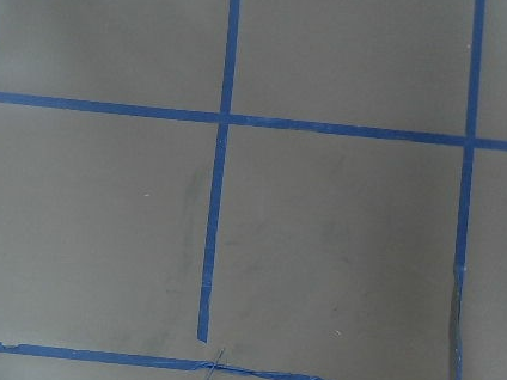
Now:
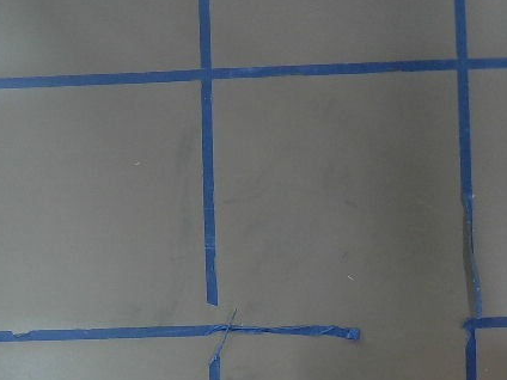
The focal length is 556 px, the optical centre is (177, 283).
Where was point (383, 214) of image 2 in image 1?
[377, 275]
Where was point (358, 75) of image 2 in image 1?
[369, 139]
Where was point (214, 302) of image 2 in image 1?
[204, 339]
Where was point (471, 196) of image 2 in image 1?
[463, 269]
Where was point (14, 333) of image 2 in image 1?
[4, 345]
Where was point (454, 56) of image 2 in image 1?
[463, 134]
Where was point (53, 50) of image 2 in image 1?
[79, 75]
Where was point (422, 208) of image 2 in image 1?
[415, 274]
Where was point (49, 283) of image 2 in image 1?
[45, 300]
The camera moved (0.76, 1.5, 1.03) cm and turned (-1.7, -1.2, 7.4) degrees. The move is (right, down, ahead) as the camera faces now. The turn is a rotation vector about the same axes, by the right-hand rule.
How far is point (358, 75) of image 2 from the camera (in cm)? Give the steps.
Match in image 1: (369, 139)
Lens distortion: small
Corrected for the turn = (369, 139) rotated by (1.7, 1.2, -7.4) degrees = (362, 95)
Parallax in y = 95 - 75 = 20 px
Pixels from centre = 95 - 283 = -188 px
Depth = (focal length · move down - pixels from centre · move ahead) / parallax = (556 · 1.5 - (-188) · 1.03) / 20 = (834 - (-193.64)) / 20 = 1027.64 / 20 = 51.4 cm
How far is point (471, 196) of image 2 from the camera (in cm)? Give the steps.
Match in image 1: (463, 269)
Lens distortion: small
Corrected for the turn = (463, 269) rotated by (1.7, 1.2, -7.4) degrees = (473, 214)
Parallax in y = 214 - 196 = 18 px
Pixels from centre = 214 - 283 = -69 px
Depth = (focal length · move down - pixels from centre · move ahead) / parallax = (556 · 1.5 - (-69) · 1.03) / 18 = (834 - (-71.07)) / 18 = 905.07 / 18 = 50.3 cm
